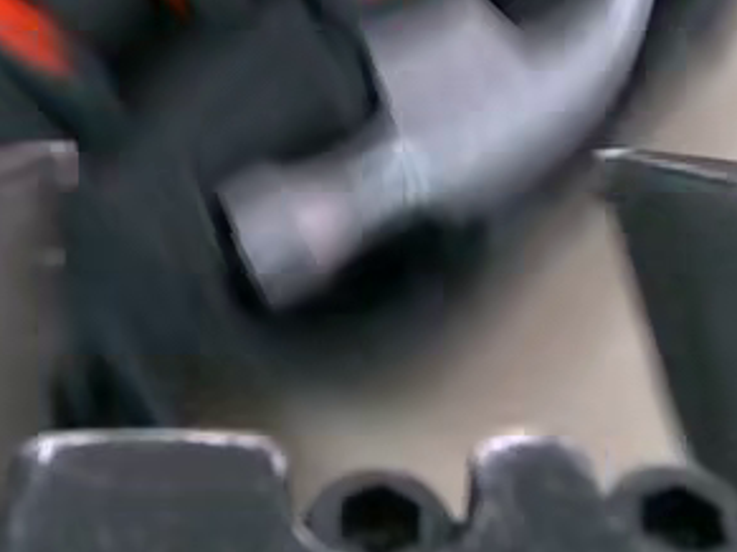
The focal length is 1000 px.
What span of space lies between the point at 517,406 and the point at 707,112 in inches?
2.64

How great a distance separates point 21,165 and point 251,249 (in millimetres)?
93

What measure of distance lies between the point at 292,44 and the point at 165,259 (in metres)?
0.05

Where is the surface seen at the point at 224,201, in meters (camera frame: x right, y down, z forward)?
(-0.027, -0.014, 0.185)

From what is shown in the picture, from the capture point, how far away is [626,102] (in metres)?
0.19

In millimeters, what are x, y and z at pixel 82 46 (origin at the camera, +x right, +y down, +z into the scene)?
(-60, -48, 203)

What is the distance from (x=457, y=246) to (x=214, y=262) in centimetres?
4.4

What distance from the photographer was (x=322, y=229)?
182 mm

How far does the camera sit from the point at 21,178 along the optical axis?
3.38 inches

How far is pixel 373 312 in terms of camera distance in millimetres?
186

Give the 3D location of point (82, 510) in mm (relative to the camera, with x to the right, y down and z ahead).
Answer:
(-15, 12, 54)

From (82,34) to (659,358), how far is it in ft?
0.49

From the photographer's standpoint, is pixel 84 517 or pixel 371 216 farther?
pixel 371 216

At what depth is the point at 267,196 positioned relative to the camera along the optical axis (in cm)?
18.3

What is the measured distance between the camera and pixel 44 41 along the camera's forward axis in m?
0.20

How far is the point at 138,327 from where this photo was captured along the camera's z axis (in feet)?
0.59

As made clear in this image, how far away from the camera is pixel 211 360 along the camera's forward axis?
18.2 cm

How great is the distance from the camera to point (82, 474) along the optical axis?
0.184 feet

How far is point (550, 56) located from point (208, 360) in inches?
3.29
